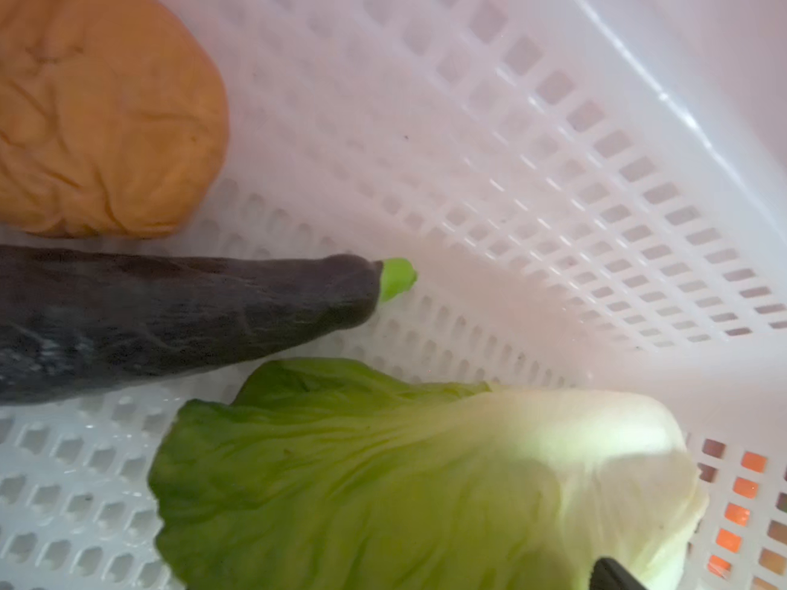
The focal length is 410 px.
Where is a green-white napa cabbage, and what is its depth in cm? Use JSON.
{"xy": [397, 500], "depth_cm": 8.8}
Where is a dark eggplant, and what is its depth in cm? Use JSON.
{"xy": [83, 319], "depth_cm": 9.7}
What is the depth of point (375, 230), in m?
0.166
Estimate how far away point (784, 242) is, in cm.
11.8
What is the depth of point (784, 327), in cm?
14.6
